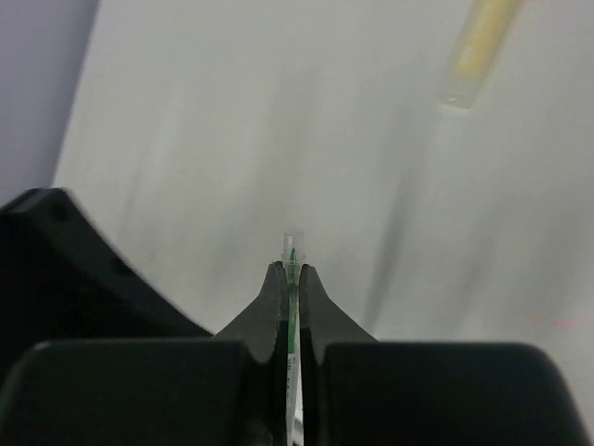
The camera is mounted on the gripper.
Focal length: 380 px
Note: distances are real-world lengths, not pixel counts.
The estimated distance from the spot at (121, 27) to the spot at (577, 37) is 20.3 inches.
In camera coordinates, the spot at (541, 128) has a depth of 8.4 inches.
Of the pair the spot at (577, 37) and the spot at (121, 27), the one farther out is the spot at (121, 27).
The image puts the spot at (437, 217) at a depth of 9.6 inches.
